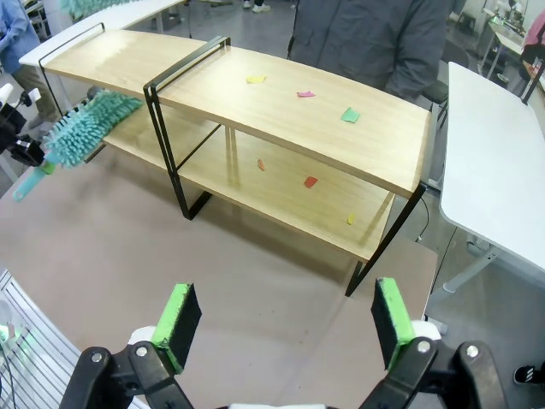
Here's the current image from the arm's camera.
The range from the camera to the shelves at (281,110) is 420 millimeters.
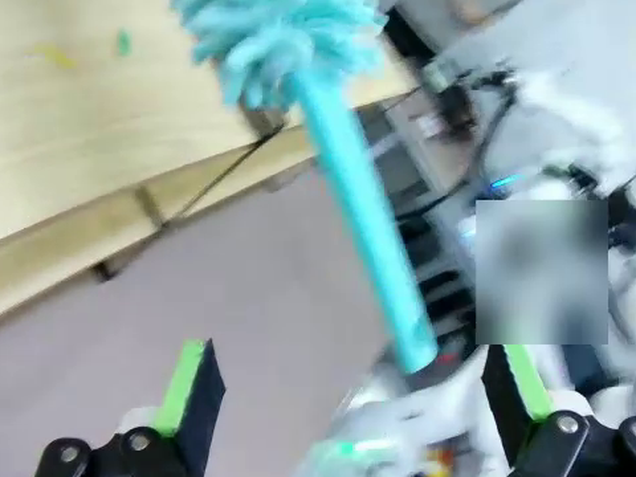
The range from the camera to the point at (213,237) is 774 millimeters.
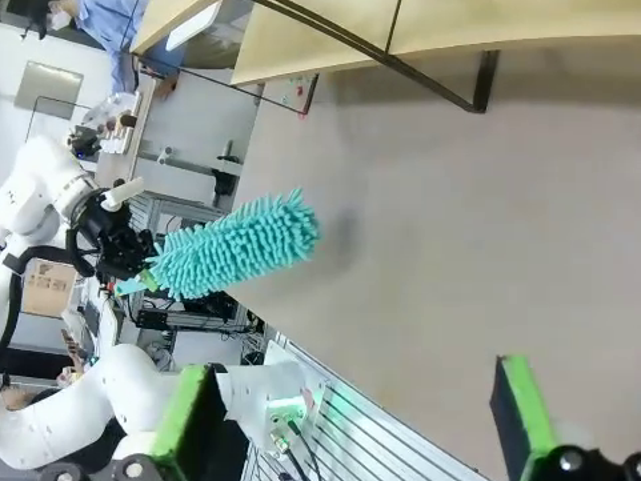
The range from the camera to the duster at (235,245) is 673 millimeters.
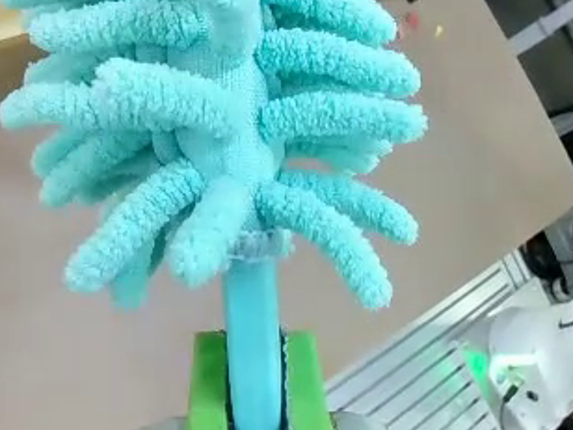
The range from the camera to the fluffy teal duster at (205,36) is 93 millimeters.
